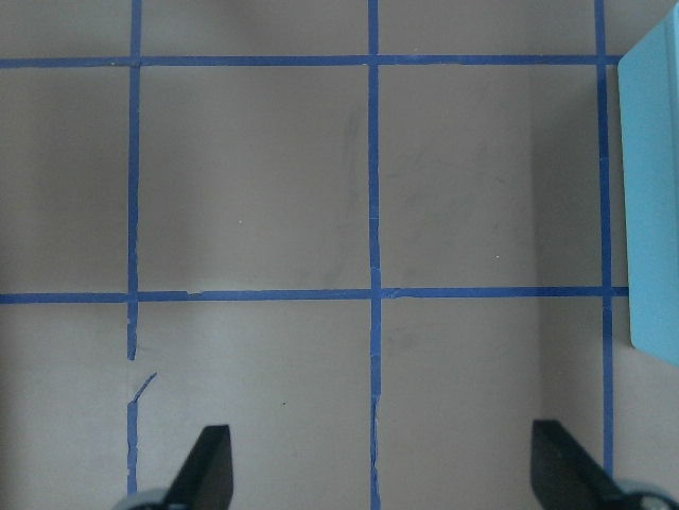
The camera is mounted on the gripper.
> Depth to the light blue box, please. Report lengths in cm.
45.9 cm.
